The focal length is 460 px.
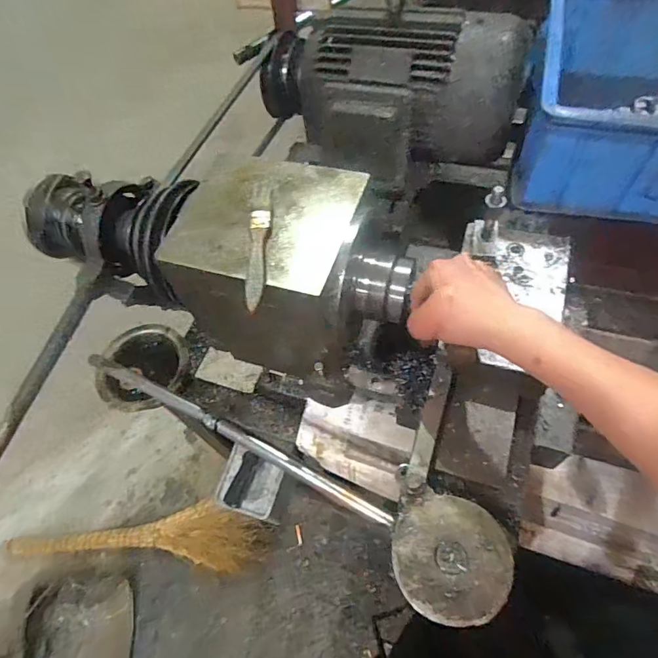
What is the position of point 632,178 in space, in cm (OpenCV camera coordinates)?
(34.6, -17.1, 52.2)

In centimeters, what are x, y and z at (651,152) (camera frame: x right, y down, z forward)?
(34.3, -18.8, 48.8)

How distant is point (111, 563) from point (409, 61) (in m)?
1.41

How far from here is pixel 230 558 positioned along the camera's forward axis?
123.2 cm

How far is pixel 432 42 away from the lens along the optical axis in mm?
589

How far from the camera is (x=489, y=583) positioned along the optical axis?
386 mm

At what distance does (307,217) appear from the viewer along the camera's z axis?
1.466ft

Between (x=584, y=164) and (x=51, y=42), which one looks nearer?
(x=584, y=164)

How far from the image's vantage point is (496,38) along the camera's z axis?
0.59 meters

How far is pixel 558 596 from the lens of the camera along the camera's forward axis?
1.829 ft

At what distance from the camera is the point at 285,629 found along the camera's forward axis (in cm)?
117.1

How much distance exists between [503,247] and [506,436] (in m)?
0.21

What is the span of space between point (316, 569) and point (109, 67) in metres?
1.86

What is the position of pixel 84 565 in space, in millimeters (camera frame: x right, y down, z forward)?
(-685, 664, 1286)

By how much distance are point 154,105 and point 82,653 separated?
190.3 centimetres

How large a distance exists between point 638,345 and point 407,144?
0.39m

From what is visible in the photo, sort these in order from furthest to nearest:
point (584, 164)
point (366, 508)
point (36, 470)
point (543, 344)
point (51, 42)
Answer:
point (51, 42)
point (36, 470)
point (584, 164)
point (366, 508)
point (543, 344)

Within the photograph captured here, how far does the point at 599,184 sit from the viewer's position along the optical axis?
1.750ft

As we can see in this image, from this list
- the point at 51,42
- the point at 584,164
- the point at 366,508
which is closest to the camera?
the point at 366,508

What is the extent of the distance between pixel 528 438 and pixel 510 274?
6.90 inches

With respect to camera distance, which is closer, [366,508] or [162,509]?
[366,508]

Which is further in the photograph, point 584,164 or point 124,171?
point 124,171

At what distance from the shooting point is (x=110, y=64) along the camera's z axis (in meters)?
1.71
